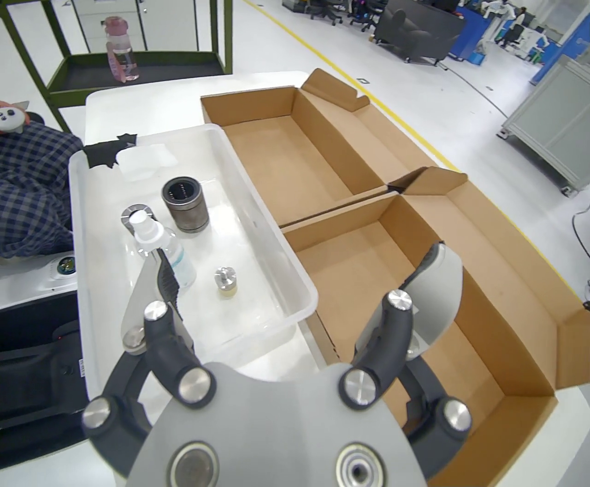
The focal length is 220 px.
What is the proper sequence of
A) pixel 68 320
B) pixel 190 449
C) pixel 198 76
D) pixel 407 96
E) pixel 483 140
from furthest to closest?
1. pixel 407 96
2. pixel 483 140
3. pixel 198 76
4. pixel 68 320
5. pixel 190 449

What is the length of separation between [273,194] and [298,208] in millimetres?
53

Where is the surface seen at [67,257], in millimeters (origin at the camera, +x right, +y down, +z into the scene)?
(-513, 58, 487)

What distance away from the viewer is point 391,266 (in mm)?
347

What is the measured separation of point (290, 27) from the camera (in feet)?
8.942

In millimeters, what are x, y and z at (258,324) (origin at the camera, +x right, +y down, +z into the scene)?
(-38, 118, 281)

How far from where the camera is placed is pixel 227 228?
1.144 feet

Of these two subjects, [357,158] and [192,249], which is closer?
[192,249]

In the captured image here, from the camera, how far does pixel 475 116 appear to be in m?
2.086

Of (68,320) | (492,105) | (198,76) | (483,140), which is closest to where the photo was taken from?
(68,320)

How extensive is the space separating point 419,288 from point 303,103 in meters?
0.492

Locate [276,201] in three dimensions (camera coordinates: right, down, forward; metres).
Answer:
(-0.021, -0.054, 0.385)

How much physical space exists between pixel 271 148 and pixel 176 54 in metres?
0.908

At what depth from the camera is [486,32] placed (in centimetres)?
286.9

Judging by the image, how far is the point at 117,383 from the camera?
7.1cm

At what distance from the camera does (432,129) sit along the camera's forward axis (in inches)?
71.39

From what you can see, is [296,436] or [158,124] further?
[158,124]

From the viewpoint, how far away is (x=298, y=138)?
484mm

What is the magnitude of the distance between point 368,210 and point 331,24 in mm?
4175

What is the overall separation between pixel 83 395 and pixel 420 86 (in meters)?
3.281

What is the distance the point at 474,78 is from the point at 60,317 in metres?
4.389

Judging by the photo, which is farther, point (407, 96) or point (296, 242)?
point (407, 96)

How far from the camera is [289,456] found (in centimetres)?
4.5
